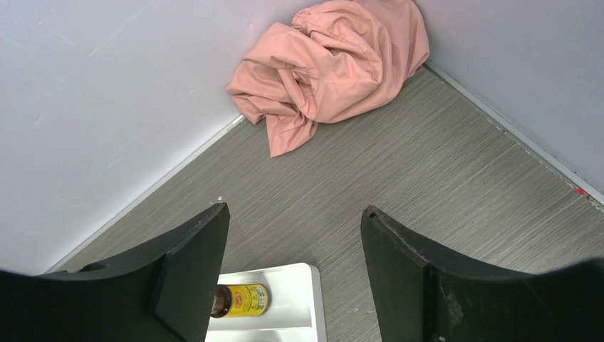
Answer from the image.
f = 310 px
does the spot at <173, 134> exceed 43 cm in distance from the camera
Answer: yes
Of the two, the spot at <172, 179> and the pink cloth @ <331, 64>, which one is farther back? Answer in a sentence.
Answer: The spot at <172, 179> is deeper.
please estimate depth for the spot at <243, 107>
Tell me briefly.
Answer: About 54 cm from the camera.
